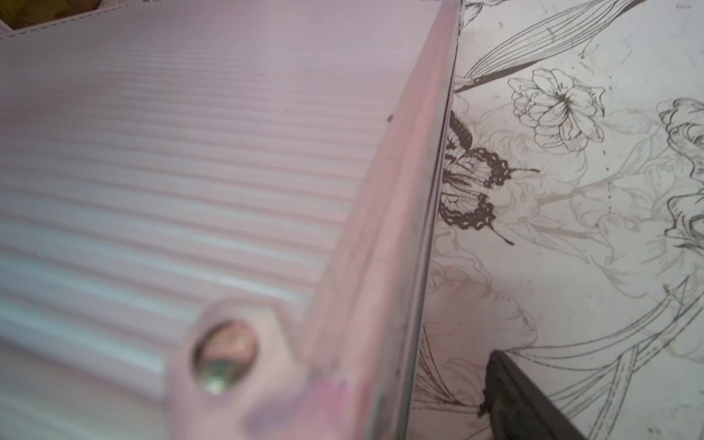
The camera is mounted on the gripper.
more distant: the spot at (x=633, y=6) or the spot at (x=522, y=190): spot at (x=633, y=6)
distance the spot at (x=486, y=72) to the spot at (x=540, y=308) (centimetres): 14.9
camera-to-spot at (x=502, y=261) distance (centimetres): 16.4
lens-to-spot at (x=540, y=308) distance (centimetres): 15.3
nearest to cam (the spot at (x=696, y=139)|the spot at (x=619, y=295)): spot at (x=619, y=295)
the spot at (x=486, y=72) depth (from camera) (centimetres): 21.9
spatial distance the spot at (x=522, y=190) to the spot at (x=696, y=139) (centimetres): 10.0
